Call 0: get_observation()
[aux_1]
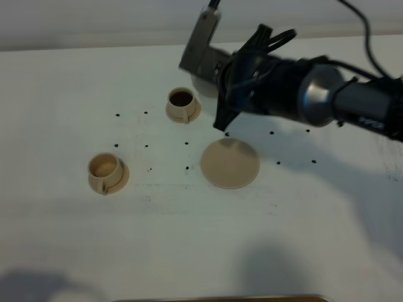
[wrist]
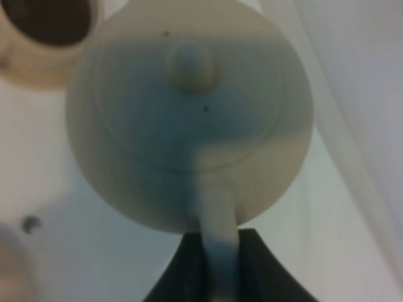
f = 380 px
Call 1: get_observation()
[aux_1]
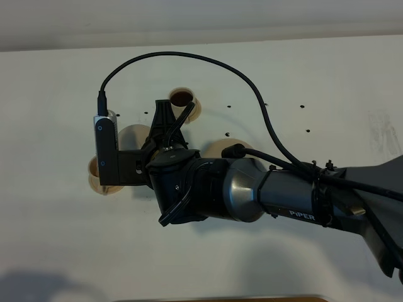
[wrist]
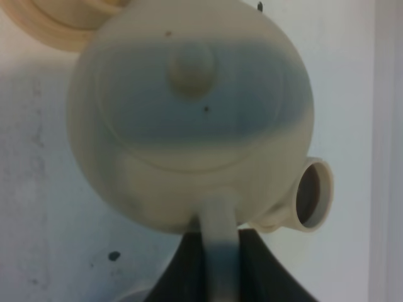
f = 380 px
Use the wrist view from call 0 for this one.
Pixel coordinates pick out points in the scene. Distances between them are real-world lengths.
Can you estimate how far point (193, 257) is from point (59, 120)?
Somewhere around 16.5 centimetres.
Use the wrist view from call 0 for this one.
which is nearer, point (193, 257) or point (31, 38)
Point (193, 257) is nearer the lens.
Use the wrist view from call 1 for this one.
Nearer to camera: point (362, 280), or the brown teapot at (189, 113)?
the brown teapot at (189, 113)
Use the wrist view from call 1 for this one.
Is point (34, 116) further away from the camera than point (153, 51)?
Yes
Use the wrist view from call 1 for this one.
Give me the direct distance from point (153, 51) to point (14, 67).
Around 7.9 centimetres, point to point.
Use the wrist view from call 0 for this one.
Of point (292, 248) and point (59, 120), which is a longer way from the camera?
Point (292, 248) is more distant.
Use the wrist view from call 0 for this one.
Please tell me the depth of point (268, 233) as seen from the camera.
I'd say 30.9 centimetres.
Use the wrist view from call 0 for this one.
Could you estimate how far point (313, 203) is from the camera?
Estimated at 34.6 centimetres.
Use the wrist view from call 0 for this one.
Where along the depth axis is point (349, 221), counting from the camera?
37.5 centimetres.
